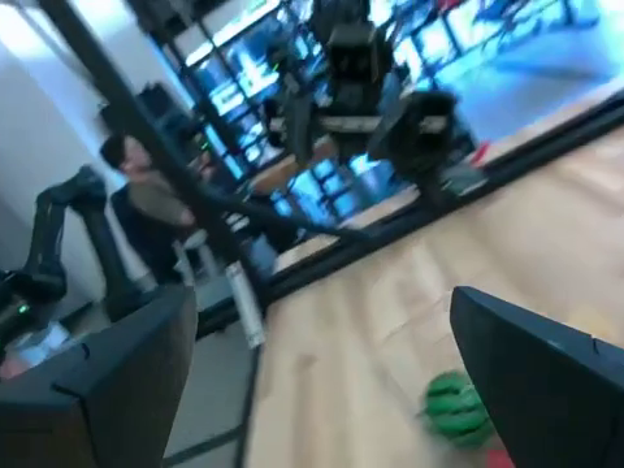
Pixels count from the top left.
camera to the point at <545, 189> distance pls
(a) 104.6 cm (b) 65.0 cm

(b)

Range to the melon at <454, 403>?
(a) 58.9 cm (b) 35.6 cm

(b)

Figure out whether the point at <538, 229> or the point at <278, 116> is nearer the camera.
(a) the point at <278, 116> (b) the point at <538, 229>

(a)

Range to the point at <564, 254>?
(a) 51.5 cm (b) 107.0 cm

(a)

How far away does the point at <558, 256> sit from the point where this was shot?
(a) 31.4 cm (b) 51.6 cm (c) 139.3 cm (d) 84.8 cm

(b)

Taking 200 cm as the threshold, is the point at <537, 44> beyond it from the camera?
(a) No (b) Yes

(b)

